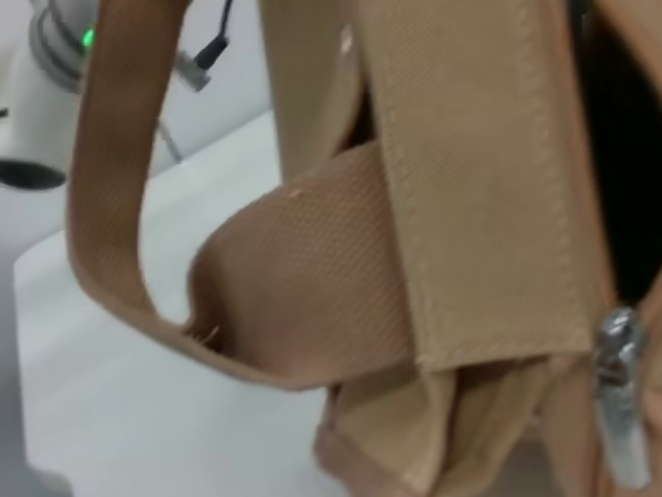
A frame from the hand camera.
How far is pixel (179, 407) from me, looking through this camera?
Somewhere near 545 millimetres.

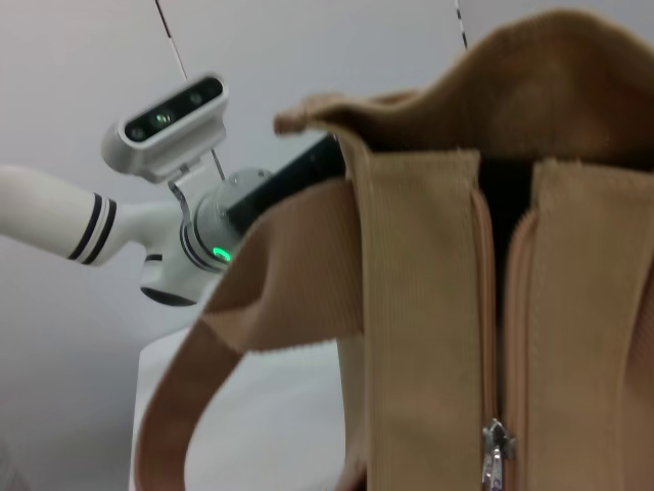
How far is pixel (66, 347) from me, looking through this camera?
Somewhere near 821 millimetres.

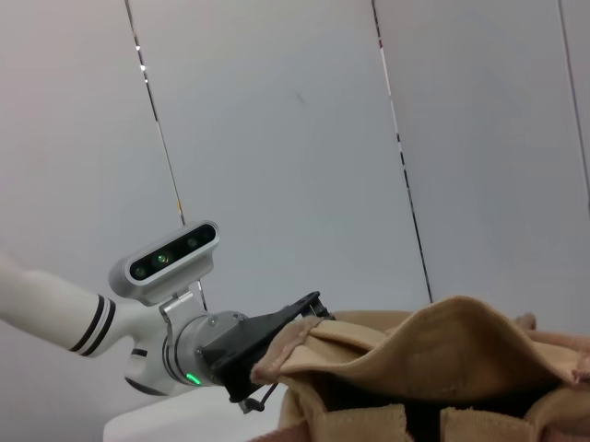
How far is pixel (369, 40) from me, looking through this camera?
Somewhere near 918 millimetres.

